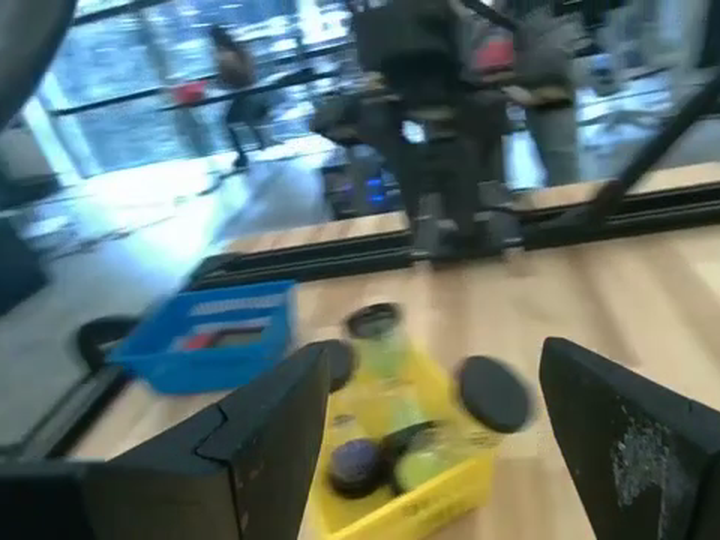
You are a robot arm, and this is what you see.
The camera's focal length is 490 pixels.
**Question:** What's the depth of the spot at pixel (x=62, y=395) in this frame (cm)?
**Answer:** 217.0

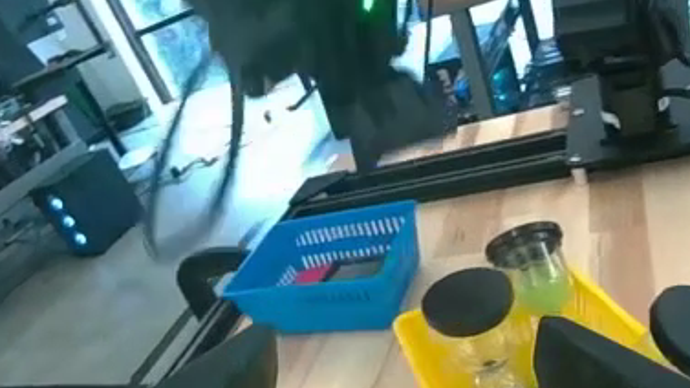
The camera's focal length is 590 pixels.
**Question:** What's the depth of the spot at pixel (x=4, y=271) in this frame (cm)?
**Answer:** 368.4

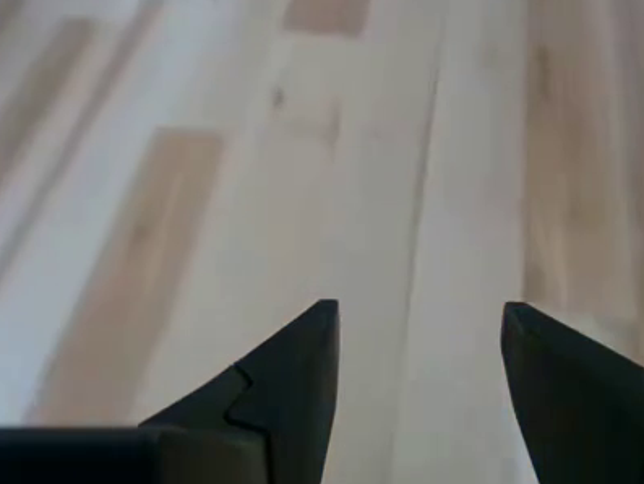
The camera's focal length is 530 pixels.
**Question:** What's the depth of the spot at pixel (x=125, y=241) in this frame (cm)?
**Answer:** 23.5

